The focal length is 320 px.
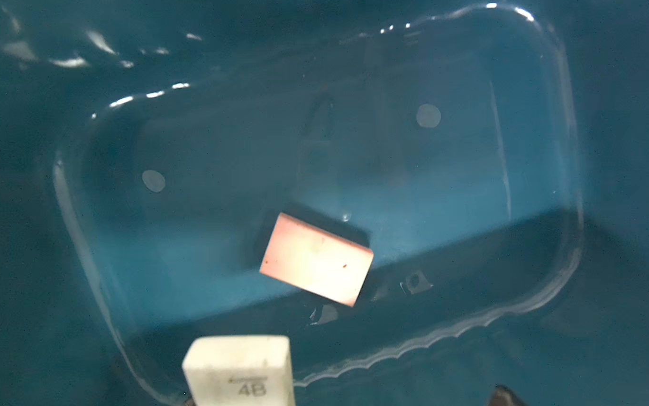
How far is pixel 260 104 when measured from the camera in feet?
0.448

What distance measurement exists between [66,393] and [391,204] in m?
0.138

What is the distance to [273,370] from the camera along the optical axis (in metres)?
0.070

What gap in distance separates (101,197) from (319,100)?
9.5 centimetres

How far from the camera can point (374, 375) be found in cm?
14.3

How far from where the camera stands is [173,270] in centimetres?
14.4

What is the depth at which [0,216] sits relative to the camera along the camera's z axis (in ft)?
0.371

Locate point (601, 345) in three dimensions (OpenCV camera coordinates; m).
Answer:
(0.113, 0.054, 0.117)

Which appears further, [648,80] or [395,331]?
[395,331]

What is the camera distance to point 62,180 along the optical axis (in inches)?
5.23

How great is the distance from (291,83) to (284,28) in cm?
1.9

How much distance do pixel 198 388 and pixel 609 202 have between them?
168 millimetres

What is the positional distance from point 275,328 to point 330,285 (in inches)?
1.37

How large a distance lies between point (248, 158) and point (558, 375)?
150 mm

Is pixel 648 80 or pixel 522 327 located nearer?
pixel 648 80

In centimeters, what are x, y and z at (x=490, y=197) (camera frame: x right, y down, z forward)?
(7.8, -0.2, 14.4)

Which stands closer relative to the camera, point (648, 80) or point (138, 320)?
point (648, 80)

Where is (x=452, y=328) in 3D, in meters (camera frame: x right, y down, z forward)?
(0.064, 0.058, 0.148)

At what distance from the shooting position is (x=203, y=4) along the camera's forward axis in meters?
0.100

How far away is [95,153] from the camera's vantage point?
0.135 m

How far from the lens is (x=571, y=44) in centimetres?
12.8
